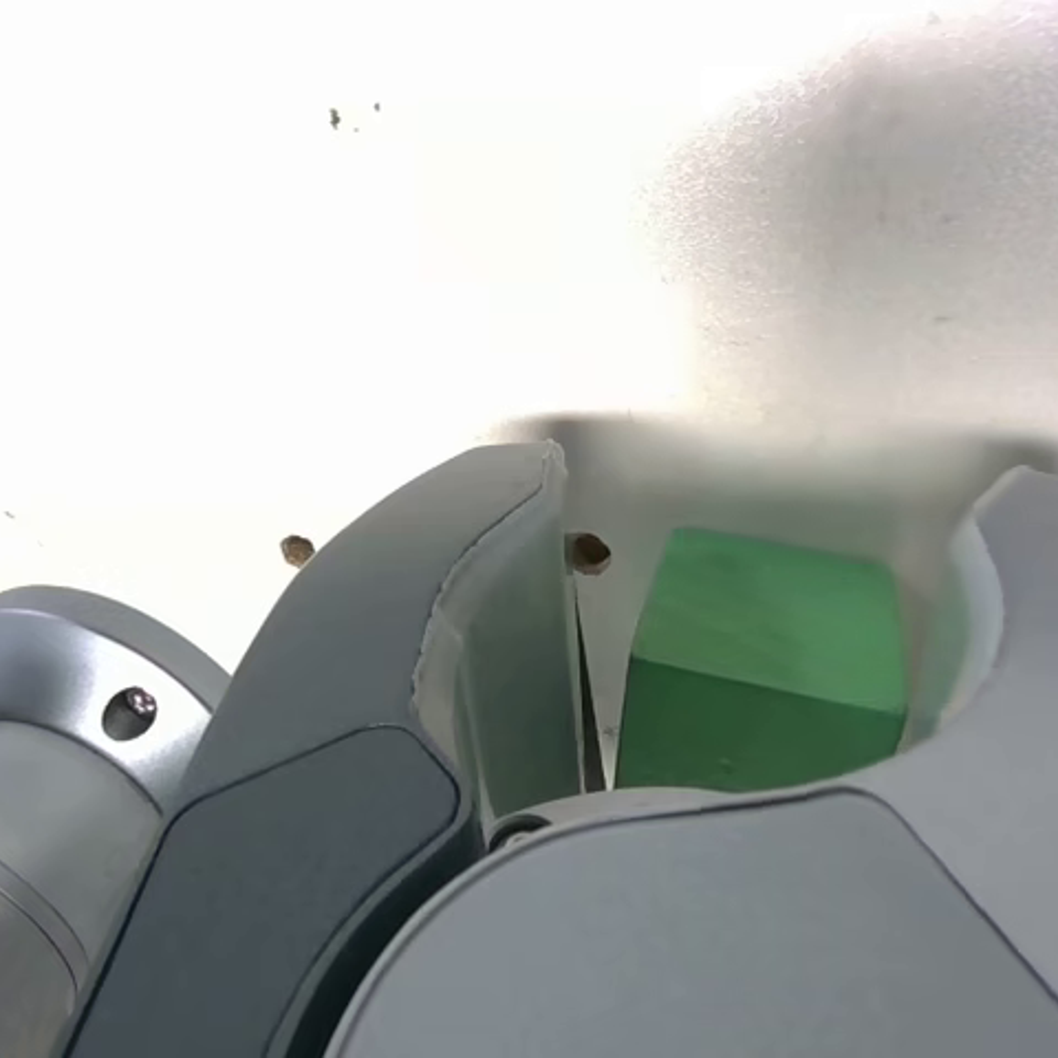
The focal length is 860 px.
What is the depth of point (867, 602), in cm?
14.2
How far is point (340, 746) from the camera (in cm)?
7.3
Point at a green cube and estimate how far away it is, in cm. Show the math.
Pixel: (768, 644)
Edge pixels: (631, 656), (902, 668)
Span in the image = sqrt((902 - 631)^2 + (668 - 656)^2) = 271 px
Real span: about 4.1 cm
Distance from the camera = focal length * real span / span in the image = 860 * 4.1 / 271 = 13.0 cm
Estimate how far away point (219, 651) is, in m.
0.21
